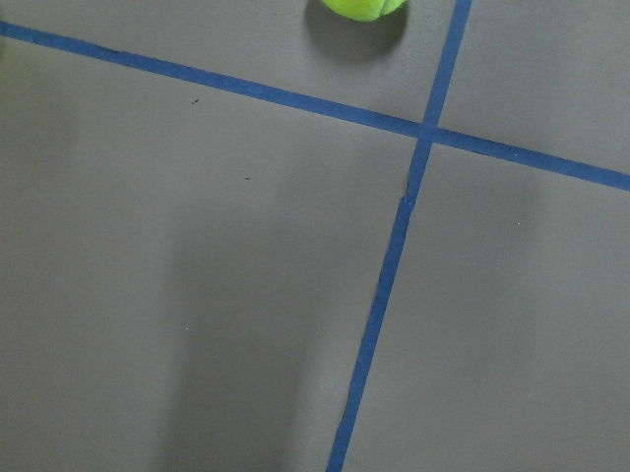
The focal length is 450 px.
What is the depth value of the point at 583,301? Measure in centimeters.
Approximately 29.5 centimeters.
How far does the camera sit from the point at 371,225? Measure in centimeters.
Roughly 30.5 centimeters.
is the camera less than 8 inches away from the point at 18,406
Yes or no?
No.
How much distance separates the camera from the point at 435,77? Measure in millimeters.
301 millimeters, roughly.
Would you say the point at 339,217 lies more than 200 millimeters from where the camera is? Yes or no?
Yes.
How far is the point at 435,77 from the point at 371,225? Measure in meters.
Somewhere around 0.107 meters.
